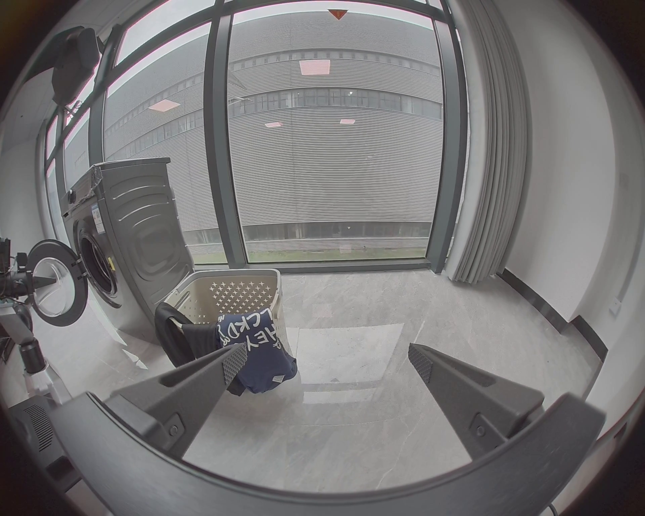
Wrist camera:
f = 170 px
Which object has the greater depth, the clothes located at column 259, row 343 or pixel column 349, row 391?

Pixel column 349, row 391.

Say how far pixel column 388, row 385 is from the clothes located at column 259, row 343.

About 49.0 cm.

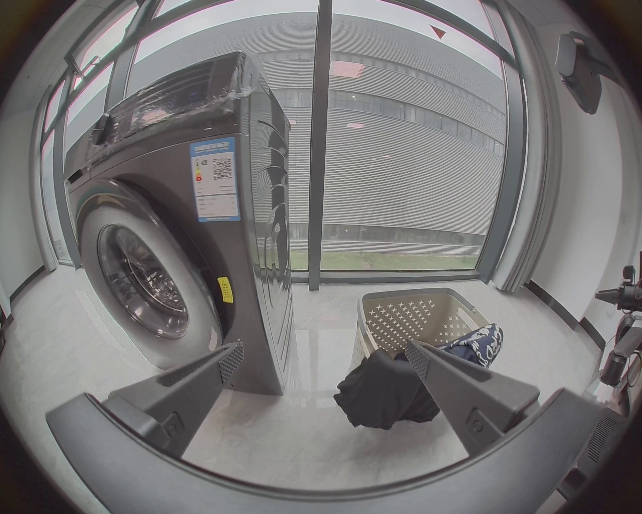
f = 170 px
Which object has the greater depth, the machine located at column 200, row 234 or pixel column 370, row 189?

Pixel column 370, row 189.

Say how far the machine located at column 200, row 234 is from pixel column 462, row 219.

About 151.4 cm.

